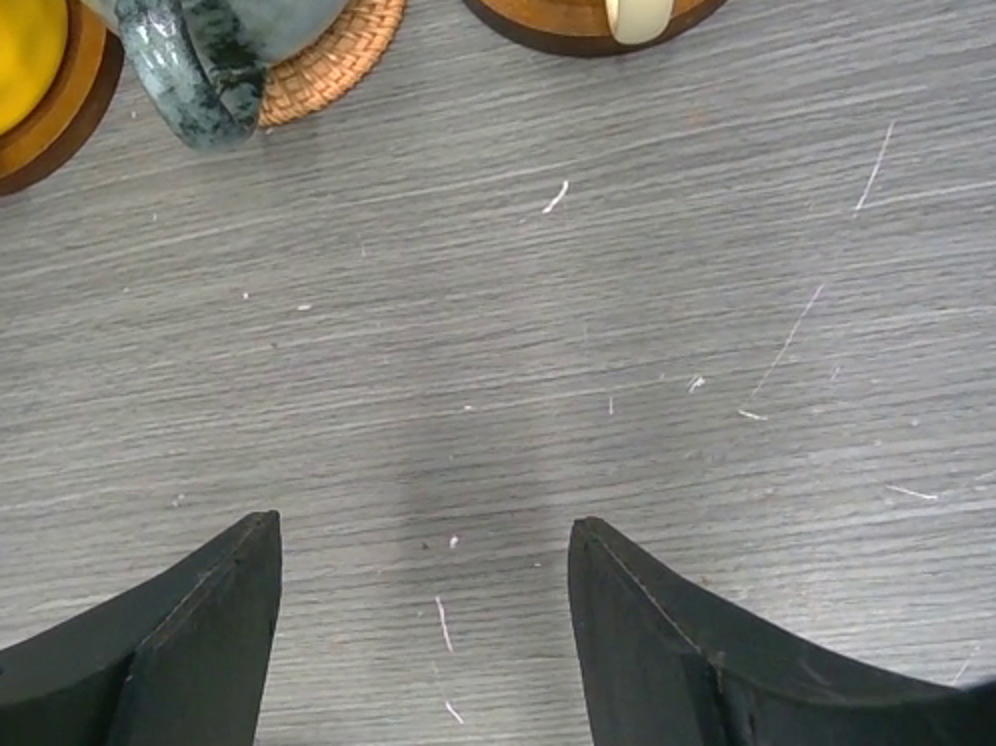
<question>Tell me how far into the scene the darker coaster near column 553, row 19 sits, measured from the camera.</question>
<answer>24.1 cm.</answer>
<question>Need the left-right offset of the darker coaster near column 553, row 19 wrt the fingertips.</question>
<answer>3.9 cm to the right.</answer>
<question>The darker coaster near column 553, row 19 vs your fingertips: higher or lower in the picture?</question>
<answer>Higher.</answer>
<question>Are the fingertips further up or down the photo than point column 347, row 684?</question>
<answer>Up.</answer>
